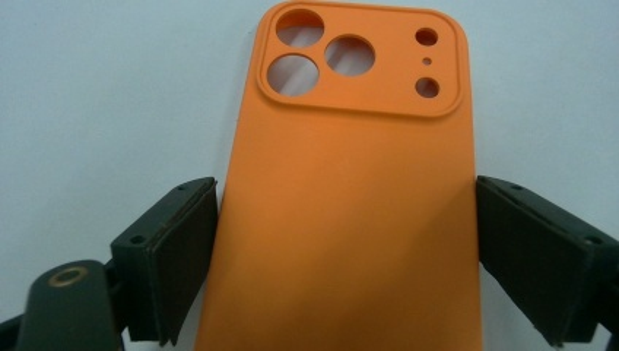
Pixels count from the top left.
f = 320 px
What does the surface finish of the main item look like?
It looks smooth and plain, with no printed pattern on its broad flat area.
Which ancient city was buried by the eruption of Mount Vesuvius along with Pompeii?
Herculaneum
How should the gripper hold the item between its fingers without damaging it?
Squeeze it lightly by its two long side edges so the thin shell doesn't bend or crack.
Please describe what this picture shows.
An orange phone case with camera cutouts lies between two black gripper fingers, against a plain pale surface.
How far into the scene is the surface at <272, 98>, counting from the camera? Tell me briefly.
0.092 metres.
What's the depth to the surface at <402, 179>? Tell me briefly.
About 0.087 metres.
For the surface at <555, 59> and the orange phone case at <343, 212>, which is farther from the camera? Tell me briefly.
It's the surface at <555, 59>.
